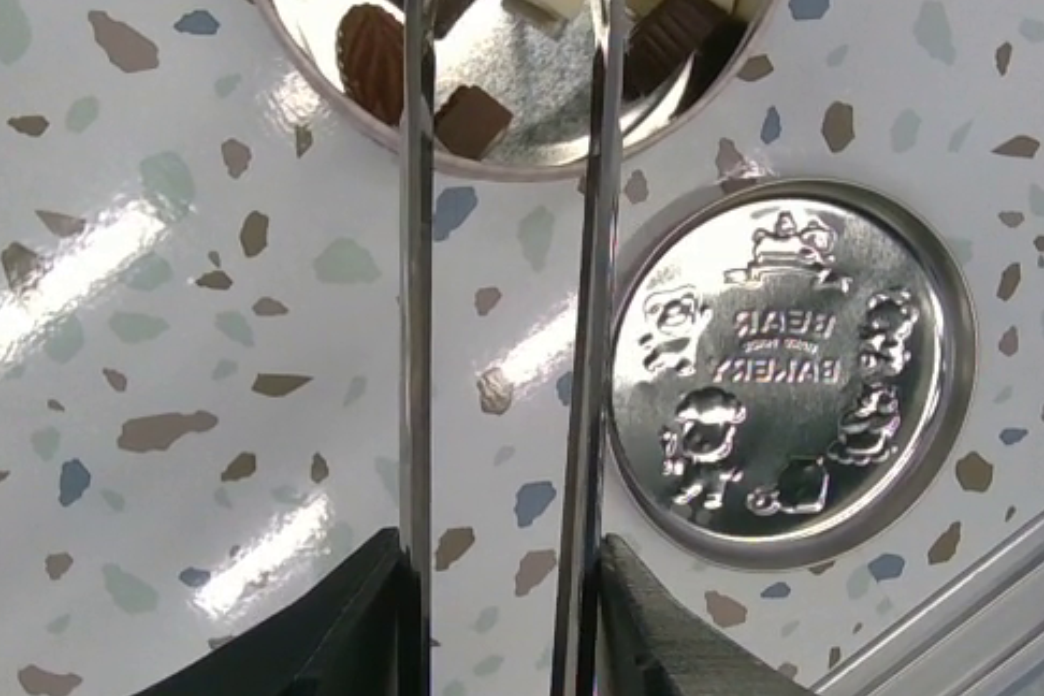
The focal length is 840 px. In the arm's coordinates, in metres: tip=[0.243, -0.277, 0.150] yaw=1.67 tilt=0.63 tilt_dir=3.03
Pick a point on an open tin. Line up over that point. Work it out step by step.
Open tin: pixel (533, 164)
Spot straight below the gripper: (455, 387)
Gap right in the picture ≈ 0.023 m
Gap up in the picture ≈ 0.071 m
Picture right, in the arm's axes = (cos(yaw), sin(yaw)) = (cos(1.67), sin(1.67)) = (-0.099, 0.995)
Picture up, in the arm's axes = (-sin(yaw), cos(yaw)) = (-0.995, -0.099)
Move = gap right * picture right + gap up * picture up = 0.023 * (-0.099, 0.995) + 0.071 * (-0.995, -0.099) = (-0.073, 0.016) m
Goal = tip + move = (0.243, -0.277) + (-0.073, 0.016) = (0.170, -0.261) m
Length of the move = sqrt((-0.073)^2 + 0.016^2) = 0.075 m
Lined up before moving (within 0.02 m)? 0.075 >= 0.02, so no
